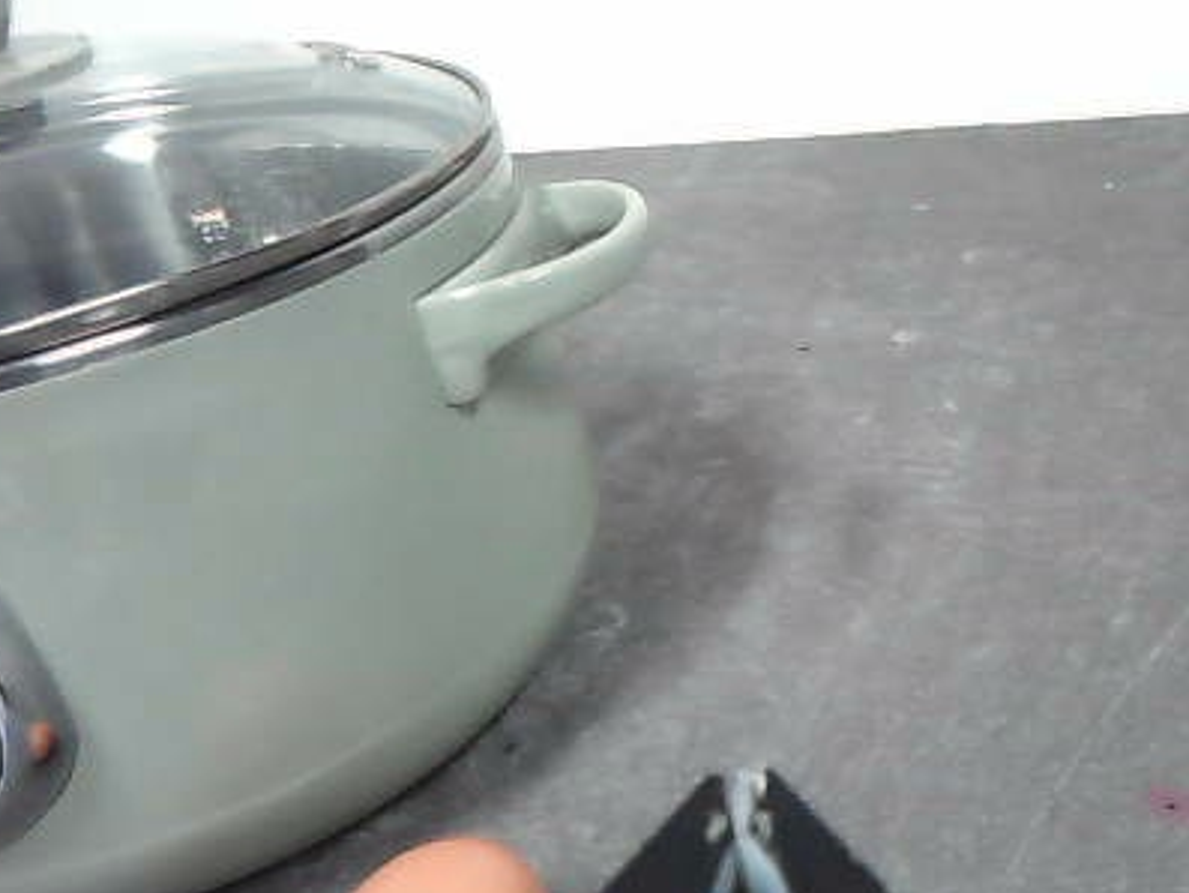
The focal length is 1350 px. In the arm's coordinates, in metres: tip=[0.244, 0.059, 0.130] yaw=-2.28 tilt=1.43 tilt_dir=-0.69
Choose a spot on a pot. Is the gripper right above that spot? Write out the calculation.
Pot: at (214, 585)
Spot straight below the gripper: below the picture
Error right in the picture ≈ -0.103 m
Error up in the picture ≈ 0.115 m
Picture right, in the arm's axes = (cos(yaw), sin(yaw)) = (cos(-2.28), sin(-2.28)) = (-0.651, -0.759)
Picture up, in the arm's axes = (-sin(yaw), cos(yaw)) = (0.759, -0.651)
Move = error right × picture right + error up × picture up = -0.103 × (-0.651, -0.759) + 0.115 × (0.759, -0.651) = (0.154, 0.003) m
New position = tip + move = (0.244, 0.059) + (0.154, 0.003) = (0.398, 0.062) m
Distance to move = √(0.154² + 0.003²) = 0.154 m
Lined up (within 0.02 m)? 0.154 ≥ 0.02, so no
